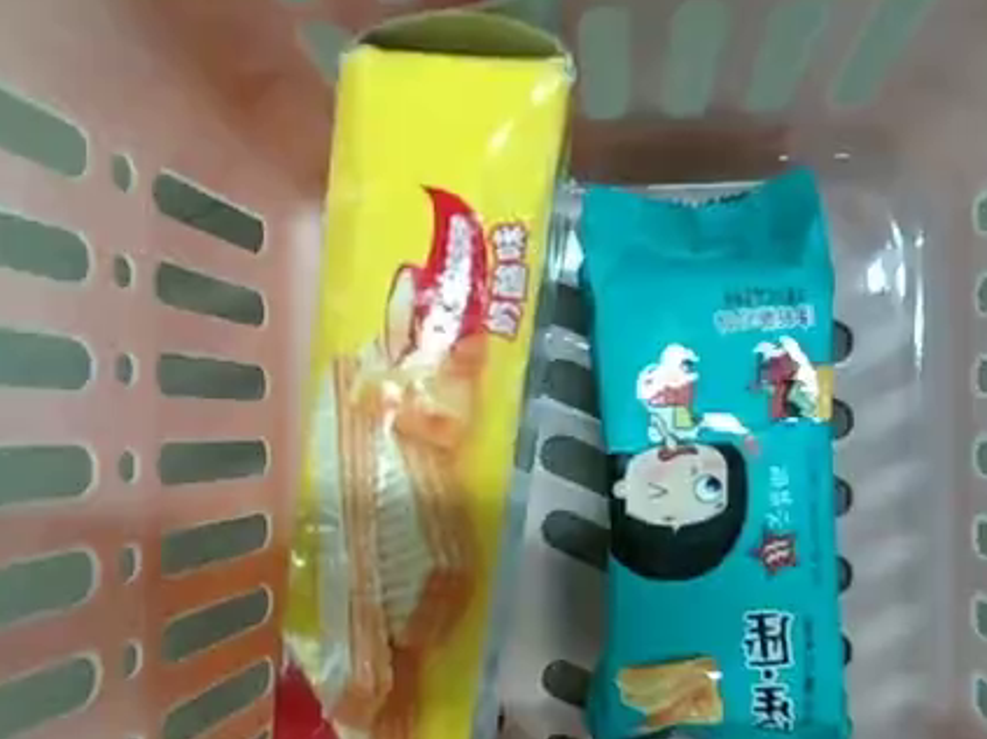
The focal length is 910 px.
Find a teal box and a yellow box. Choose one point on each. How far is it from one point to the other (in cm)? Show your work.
Teal box: pixel (719, 502), depth: about 17.9 cm
Yellow box: pixel (418, 432), depth: about 12.6 cm
Difference across the image: about 5.6 cm
Depth difference = 17.9 - 12.6 = 5.3 cm
Distance = sqrt(difference across the image^2 + depth difference^2) = sqrt(5.6^2 + 5.3^2) = 7.7 cm
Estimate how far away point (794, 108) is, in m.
0.190
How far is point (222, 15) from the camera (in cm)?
15.0
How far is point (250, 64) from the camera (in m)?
0.166
